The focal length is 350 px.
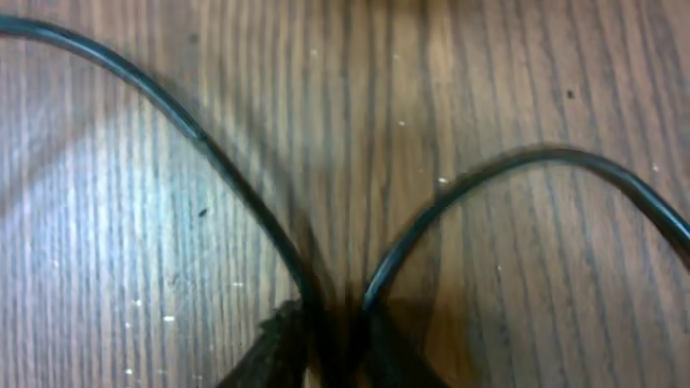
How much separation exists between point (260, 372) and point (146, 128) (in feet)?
0.262

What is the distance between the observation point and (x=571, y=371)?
3.79 inches

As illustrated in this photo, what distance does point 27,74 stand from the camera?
0.105m

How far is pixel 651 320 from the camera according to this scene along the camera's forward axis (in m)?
0.095

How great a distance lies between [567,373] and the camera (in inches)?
3.79

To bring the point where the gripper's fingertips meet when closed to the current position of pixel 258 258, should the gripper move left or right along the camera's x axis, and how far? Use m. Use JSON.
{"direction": "left", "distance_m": 0.024}

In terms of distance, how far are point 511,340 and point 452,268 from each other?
0.026m

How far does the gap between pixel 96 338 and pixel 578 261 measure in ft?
0.463

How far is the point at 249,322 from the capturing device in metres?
0.101

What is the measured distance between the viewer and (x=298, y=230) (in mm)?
101

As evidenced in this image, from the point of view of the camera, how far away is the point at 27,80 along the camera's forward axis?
0.105m

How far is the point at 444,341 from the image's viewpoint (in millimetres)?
98

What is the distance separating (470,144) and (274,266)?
0.066m

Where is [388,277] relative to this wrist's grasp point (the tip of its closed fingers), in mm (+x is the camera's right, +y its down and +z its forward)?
(13, -11, 4)

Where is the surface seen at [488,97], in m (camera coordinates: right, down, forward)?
(0.041, -0.027, 0.098)

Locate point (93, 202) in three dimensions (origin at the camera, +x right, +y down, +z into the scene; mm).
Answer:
(-74, 3, 104)

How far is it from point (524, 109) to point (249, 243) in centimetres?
8.7

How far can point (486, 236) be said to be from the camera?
98mm

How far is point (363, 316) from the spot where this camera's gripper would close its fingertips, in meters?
0.008

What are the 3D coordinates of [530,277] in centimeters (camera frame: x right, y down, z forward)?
(5.3, 2.4, 9.7)

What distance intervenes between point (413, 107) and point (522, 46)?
0.115ft
